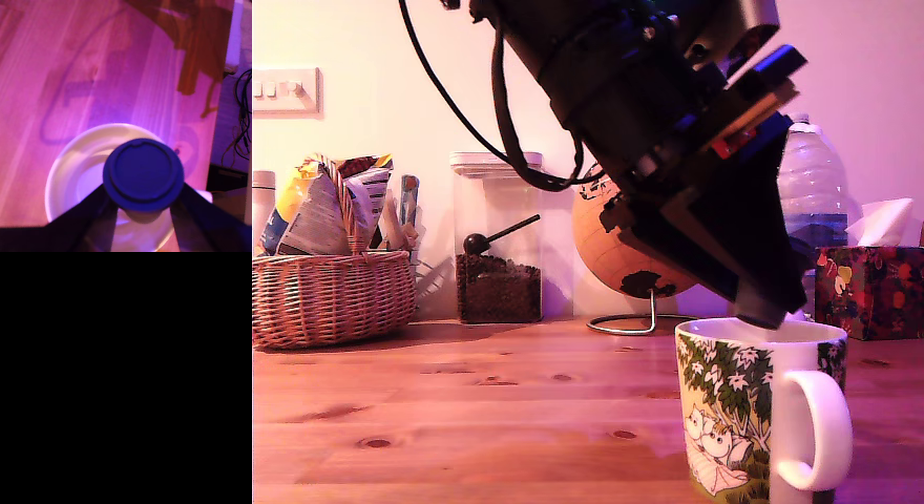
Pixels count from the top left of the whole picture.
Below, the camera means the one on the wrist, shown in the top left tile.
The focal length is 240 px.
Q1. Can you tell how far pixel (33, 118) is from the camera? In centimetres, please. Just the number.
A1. 23.6

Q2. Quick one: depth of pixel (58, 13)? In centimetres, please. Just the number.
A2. 27.4

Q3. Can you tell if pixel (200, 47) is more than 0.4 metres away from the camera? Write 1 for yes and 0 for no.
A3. 0

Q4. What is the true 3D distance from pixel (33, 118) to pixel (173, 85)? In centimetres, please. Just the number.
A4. 14.9

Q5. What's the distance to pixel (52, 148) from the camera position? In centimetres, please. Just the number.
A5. 22.9

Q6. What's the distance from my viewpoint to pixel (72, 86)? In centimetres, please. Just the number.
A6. 25.0

